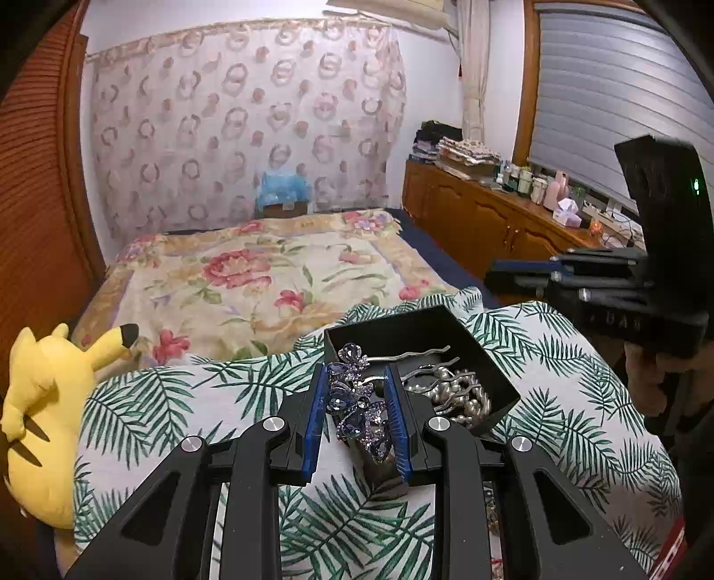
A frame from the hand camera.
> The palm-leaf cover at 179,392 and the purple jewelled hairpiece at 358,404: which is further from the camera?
palm-leaf cover
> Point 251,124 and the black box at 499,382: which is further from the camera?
point 251,124
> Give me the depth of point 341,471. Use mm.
190
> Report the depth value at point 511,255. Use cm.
129
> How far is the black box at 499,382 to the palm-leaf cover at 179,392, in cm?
30
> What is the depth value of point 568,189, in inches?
43
